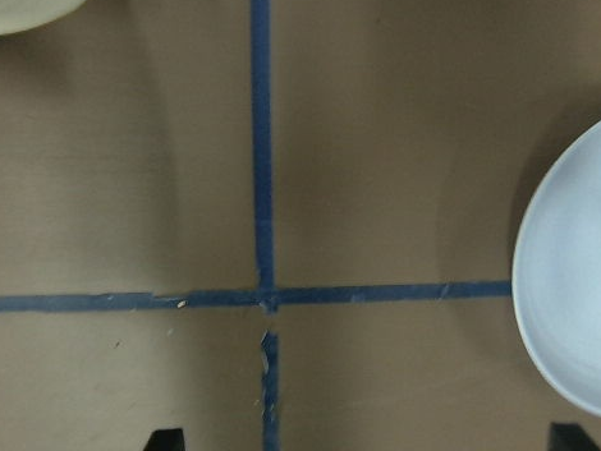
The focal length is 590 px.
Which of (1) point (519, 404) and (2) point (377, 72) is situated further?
(1) point (519, 404)

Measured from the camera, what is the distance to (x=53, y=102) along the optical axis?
34.2cm

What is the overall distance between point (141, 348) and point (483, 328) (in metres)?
0.224

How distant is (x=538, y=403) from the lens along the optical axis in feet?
1.333

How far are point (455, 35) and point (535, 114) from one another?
0.069m

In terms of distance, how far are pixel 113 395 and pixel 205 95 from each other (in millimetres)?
202

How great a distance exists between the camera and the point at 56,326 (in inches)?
14.74

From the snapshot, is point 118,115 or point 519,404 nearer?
point 118,115

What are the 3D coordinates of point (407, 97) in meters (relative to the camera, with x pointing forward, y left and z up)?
(0.351, -0.064, 0.076)

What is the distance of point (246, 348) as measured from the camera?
0.383 meters

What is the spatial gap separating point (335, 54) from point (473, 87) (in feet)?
0.280

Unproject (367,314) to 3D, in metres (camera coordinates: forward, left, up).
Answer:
(0.383, -0.044, -0.058)

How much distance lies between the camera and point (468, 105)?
354mm

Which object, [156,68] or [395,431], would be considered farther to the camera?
[395,431]

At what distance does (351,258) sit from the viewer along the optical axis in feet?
1.225

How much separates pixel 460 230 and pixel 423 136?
0.065 m

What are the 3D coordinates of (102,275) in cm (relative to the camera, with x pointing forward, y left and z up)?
(36.8, 12.2, -3.1)

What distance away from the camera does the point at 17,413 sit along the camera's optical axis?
388mm

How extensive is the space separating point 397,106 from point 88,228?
0.653 feet

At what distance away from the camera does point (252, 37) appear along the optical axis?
338 mm

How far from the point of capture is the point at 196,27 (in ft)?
1.100
